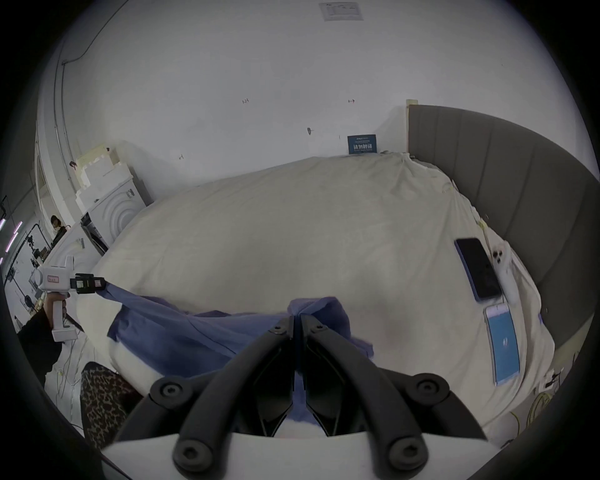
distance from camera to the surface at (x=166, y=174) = 118 centimetres
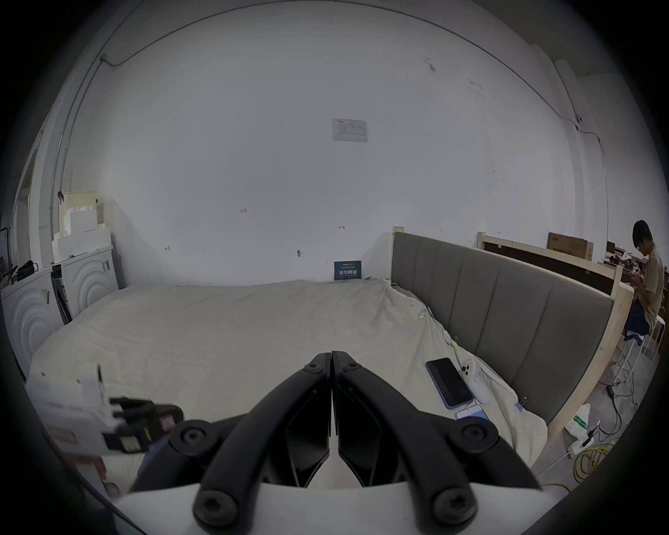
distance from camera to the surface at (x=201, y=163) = 99 centimetres
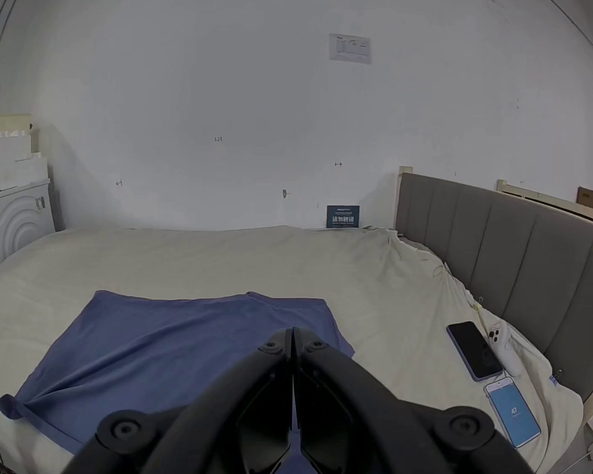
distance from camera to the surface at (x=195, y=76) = 98 centimetres
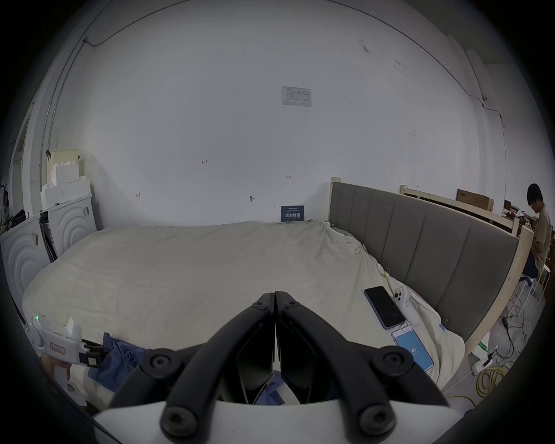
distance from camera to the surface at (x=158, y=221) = 113 centimetres
